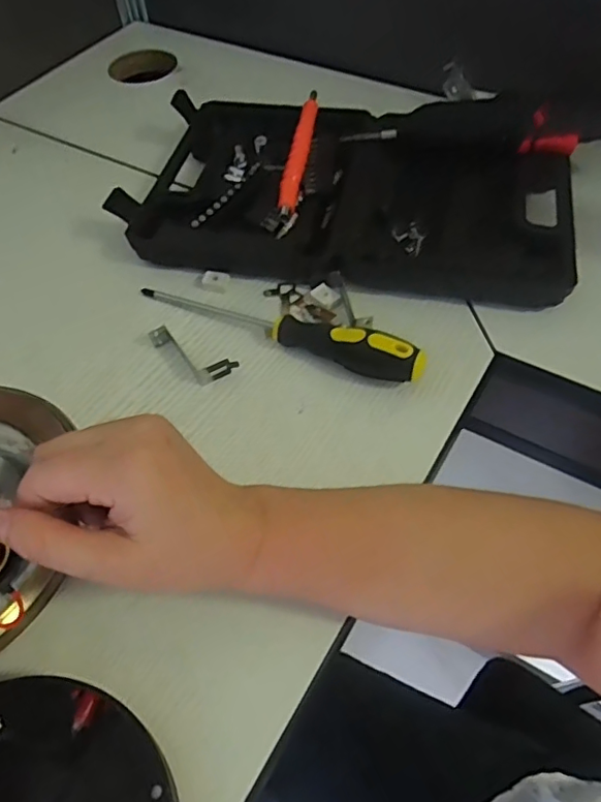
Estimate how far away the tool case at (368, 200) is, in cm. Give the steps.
Opposite edges: (105, 200), (572, 206)
True span parallel to the image plane ≈ 39.2 cm
Apparent span = √((572 - 105)² + (206 - 200)²) = 467 px
Focal length ≈ 590 px
Depth = focal length × true span / apparent span = 590 × 39.2 / 467 = 49.5 cm
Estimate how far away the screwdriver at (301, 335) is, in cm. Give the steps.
Opposite edges: (143, 294), (425, 366)
True span parallel to the image plane ≈ 20.5 cm
Apparent span = √((425 - 143)² + (366 - 294)²) = 291 px
Depth = focal length × true span / apparent span = 590 × 20.5 / 291 = 41.6 cm
